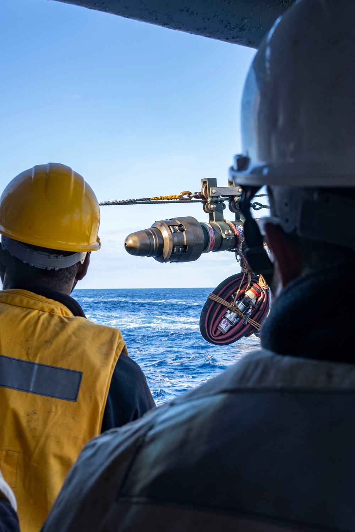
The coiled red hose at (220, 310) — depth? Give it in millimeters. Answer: Roughly 4589 millimeters.
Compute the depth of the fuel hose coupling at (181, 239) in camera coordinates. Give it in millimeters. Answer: 4407 millimeters or so.
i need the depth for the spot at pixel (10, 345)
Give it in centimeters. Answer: The depth is 219.5 centimeters.
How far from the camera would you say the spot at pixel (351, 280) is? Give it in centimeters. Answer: The depth is 183.5 centimeters.
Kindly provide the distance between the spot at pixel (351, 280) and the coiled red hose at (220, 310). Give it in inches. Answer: 109.0 inches or so.
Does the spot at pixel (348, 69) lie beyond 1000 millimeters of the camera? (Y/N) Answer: Y
